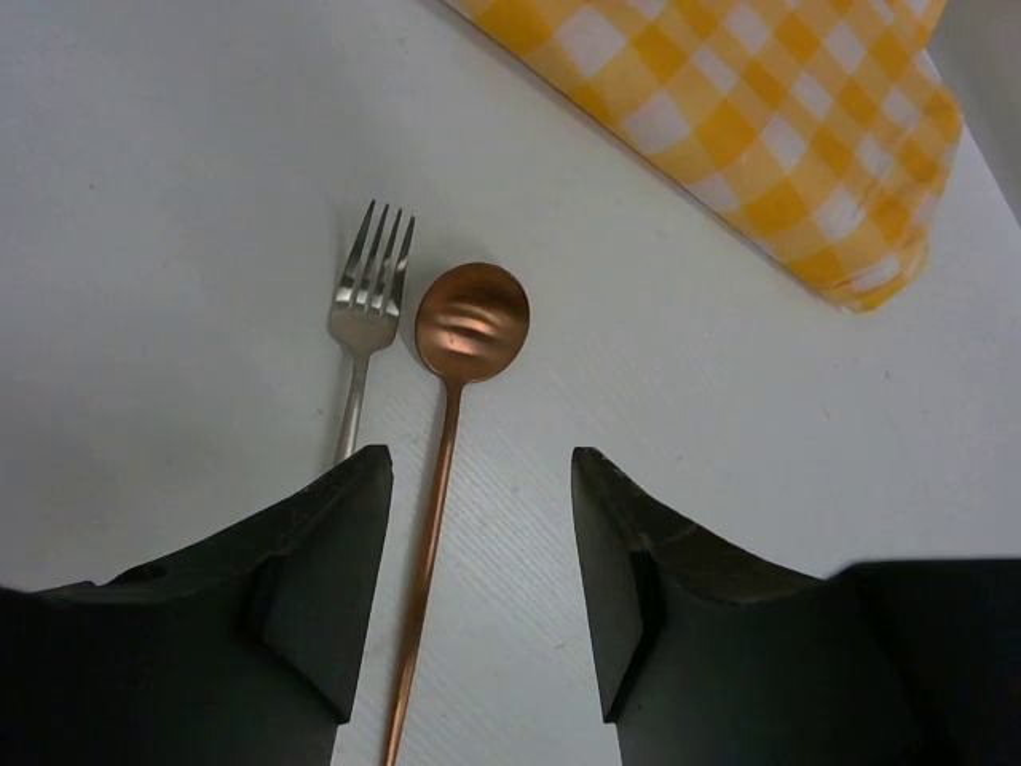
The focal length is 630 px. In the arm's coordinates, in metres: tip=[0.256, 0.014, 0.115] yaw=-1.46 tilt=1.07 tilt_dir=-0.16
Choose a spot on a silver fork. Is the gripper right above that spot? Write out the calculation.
Silver fork: at (370, 291)
Going straight down, the gripper lands at: (378, 463)
Offset right in the image ≈ -0.006 m
Offset up in the image ≈ 0.068 m
Image right, in the arm's axes = (cos(yaw), sin(yaw)) = (cos(-1.46), sin(-1.46)) = (0.111, -0.994)
Image up, in the arm's axes = (-sin(yaw), cos(yaw)) = (0.994, 0.111)
Move = offset right · image right + offset up · image up = -0.006 · (0.111, -0.994) + 0.068 · (0.994, 0.111) = (0.067, 0.014) m
New position = tip + move = (0.256, 0.014) + (0.067, 0.014) = (0.323, 0.028) m
Distance to move = √(0.067² + 0.014²) = 0.068 m
Lined up (within 0.02 m)? 0.068 ≥ 0.02, so no
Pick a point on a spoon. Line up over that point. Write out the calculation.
Spoon: at (473, 311)
Going straight down, the gripper lands at: (378, 463)
Offset right in the image ≈ 0.031 m
Offset up in the image ≈ 0.059 m
Image right, in the arm's axes = (cos(yaw), sin(yaw)) = (cos(-1.46), sin(-1.46)) = (0.111, -0.994)
Image up, in the arm's axes = (-sin(yaw), cos(yaw)) = (0.994, 0.111)
Move = offset right · image right + offset up · image up = 0.031 · (0.111, -0.994) + 0.059 · (0.994, 0.111) = (0.062, -0.024) m
New position = tip + move = (0.256, 0.014) + (0.062, -0.024) = (0.318, -0.010) m
Distance to move = √(0.062² + (-0.024)²) = 0.066 m
Lined up already (within 0.02 m)? 0.066 ≥ 0.02, so no
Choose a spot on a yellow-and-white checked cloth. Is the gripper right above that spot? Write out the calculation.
Yellow-and-white checked cloth: at (803, 115)
Going straight down, the gripper lands at: (378, 463)
Offset right in the image ≈ 0.214 m
Offset up in the image ≈ 0.181 m
Image right, in the arm's axes = (cos(yaw), sin(yaw)) = (cos(-1.46), sin(-1.46)) = (0.111, -0.994)
Image up, in the arm's axes = (-sin(yaw), cos(yaw)) = (0.994, 0.111)
Move = offset right · image right + offset up · image up = 0.214 · (0.111, -0.994) + 0.181 · (0.994, 0.111) = (0.204, -0.193) m
New position = tip + move = (0.256, 0.014) + (0.204, -0.193) = (0.460, -0.179) m
Distance to move = √(0.204² + (-0.193)²) = 0.281 m
Lined up (within 0.02 m)? 0.281 ≥ 0.02, so no
